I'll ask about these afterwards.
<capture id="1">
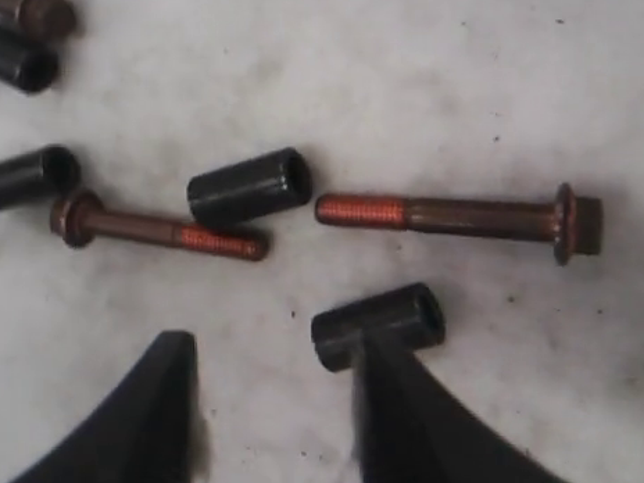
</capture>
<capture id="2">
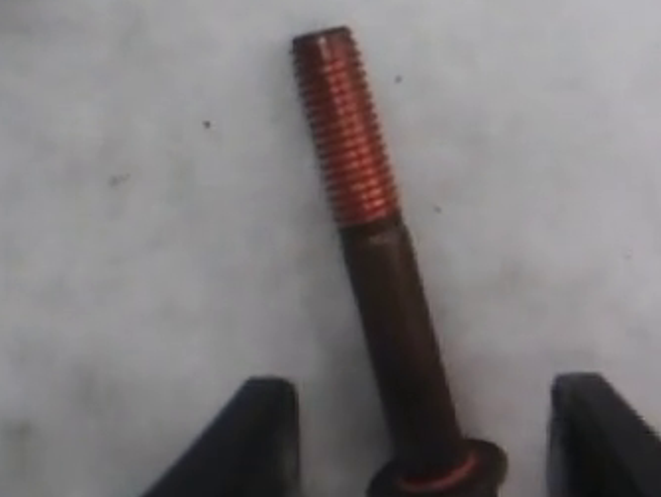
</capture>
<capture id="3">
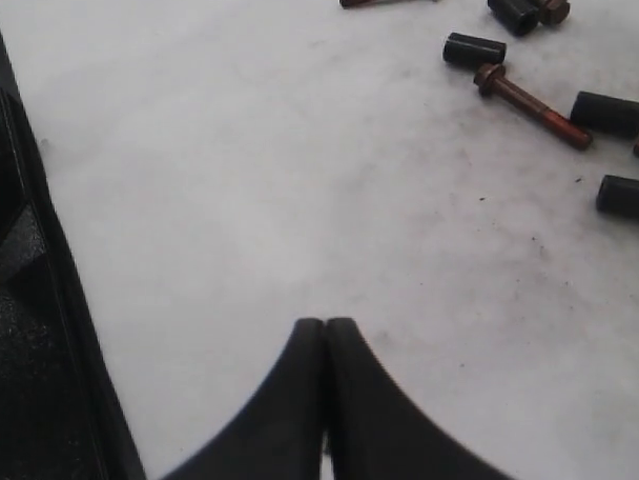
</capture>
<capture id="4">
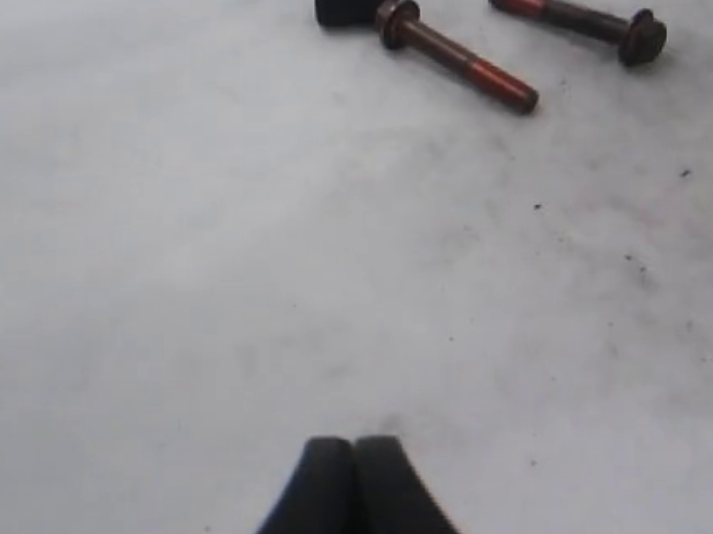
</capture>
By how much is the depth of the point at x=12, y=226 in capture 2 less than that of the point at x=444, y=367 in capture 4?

0.096 m

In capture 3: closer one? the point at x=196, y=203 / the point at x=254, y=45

the point at x=196, y=203

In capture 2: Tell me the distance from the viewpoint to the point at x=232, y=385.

0.143 m

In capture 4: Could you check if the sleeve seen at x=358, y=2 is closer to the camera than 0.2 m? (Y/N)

N

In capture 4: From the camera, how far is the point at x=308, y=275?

0.255 m

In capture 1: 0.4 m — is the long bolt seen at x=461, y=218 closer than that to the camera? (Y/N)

Y

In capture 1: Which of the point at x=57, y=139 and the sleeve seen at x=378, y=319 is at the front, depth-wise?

the sleeve seen at x=378, y=319

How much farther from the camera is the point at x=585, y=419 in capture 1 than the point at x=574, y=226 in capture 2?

0.050 m

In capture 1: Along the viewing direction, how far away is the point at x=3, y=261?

0.254 m

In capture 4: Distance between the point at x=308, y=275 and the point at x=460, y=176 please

0.065 m

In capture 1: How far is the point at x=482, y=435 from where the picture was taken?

0.086 m

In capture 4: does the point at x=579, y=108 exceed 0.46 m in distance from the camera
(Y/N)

N

